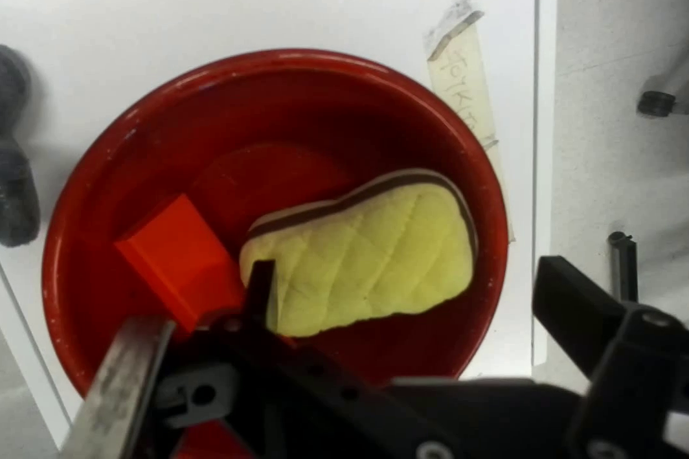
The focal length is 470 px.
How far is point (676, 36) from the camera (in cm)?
115.9
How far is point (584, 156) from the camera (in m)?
1.218
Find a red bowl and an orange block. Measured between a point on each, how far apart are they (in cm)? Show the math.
Red bowl: at (291, 103), depth ≈ 16.9 cm
Orange block: at (184, 258), depth ≈ 17.6 cm
Difference in the image plane ≈ 6.9 cm
Depth difference = 17.6 - 16.9 = 0.7 cm
Straight-line distance = √(difference in the image plane² + depth difference²) = √(6.9² + 0.7²) = 6.9 cm
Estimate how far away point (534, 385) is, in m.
0.095
